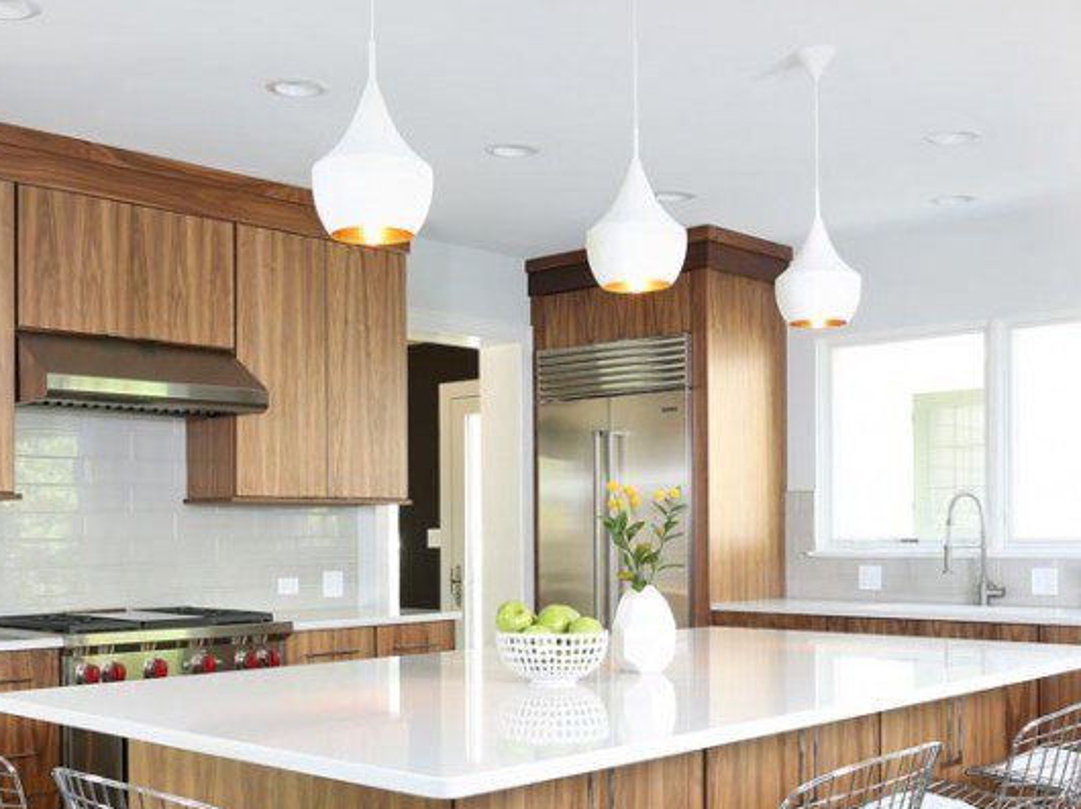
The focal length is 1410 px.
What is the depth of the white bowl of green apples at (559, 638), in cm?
290.0
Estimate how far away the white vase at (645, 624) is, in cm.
315.0
